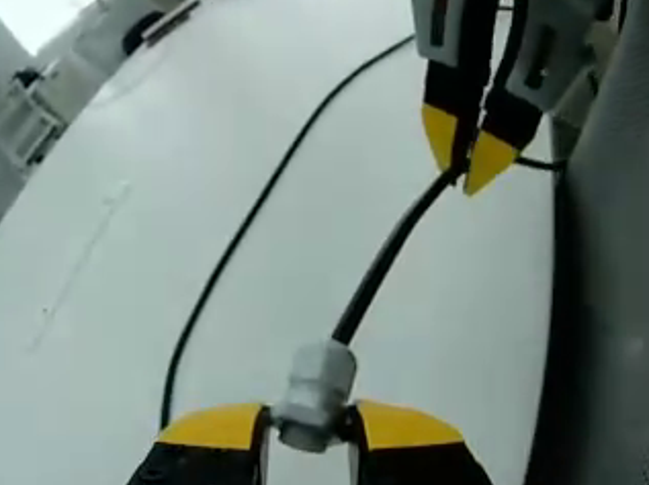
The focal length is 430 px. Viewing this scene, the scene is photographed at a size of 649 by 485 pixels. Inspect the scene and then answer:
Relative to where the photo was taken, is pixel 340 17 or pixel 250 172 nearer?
pixel 250 172

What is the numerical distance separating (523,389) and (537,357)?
0.021m

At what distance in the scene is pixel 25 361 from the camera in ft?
1.521

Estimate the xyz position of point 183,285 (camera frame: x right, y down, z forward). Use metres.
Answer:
(-0.138, 0.043, 0.408)

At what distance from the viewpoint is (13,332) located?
523mm

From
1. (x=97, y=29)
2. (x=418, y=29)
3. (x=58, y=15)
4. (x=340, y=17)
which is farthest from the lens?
(x=58, y=15)

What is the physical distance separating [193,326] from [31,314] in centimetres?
35.0

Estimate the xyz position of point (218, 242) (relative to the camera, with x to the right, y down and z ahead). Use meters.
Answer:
(-0.106, 0.001, 0.423)

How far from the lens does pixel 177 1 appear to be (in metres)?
1.513

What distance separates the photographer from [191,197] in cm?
49.4

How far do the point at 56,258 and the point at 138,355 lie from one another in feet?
1.072

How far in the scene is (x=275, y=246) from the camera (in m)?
0.382

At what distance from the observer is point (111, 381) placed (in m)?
0.372

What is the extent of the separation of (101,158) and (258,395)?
639mm

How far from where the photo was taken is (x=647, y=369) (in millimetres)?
187

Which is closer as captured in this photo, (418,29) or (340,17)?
(418,29)

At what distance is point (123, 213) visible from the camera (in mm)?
556

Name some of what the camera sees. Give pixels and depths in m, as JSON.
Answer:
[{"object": "gland", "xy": [316, 383], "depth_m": 0.115}]
